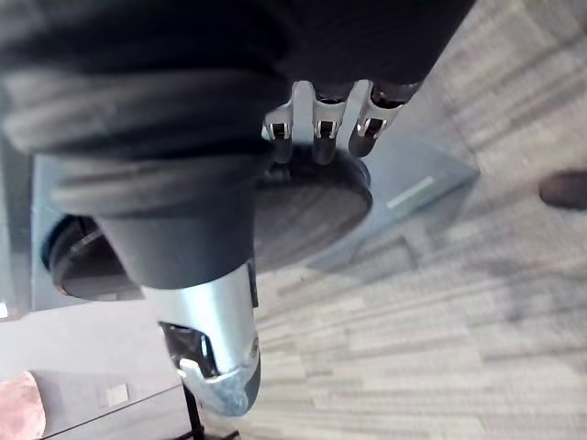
Between pixel (x=486, y=366) and pixel (x=64, y=379), the one more in the foreground is pixel (x=486, y=366).
Pixel (x=38, y=199) lies at roughly 192mm from the camera.
Going straight from pixel (x=496, y=16) to pixel (x=69, y=342) covers 1818mm.
